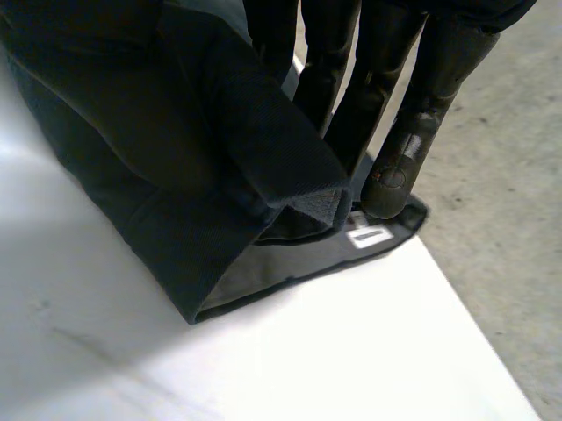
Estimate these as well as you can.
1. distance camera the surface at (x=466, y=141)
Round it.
50 centimeters
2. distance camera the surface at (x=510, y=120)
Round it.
47 centimeters
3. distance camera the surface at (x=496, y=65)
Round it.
48 centimeters
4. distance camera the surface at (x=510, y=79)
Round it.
47 centimeters
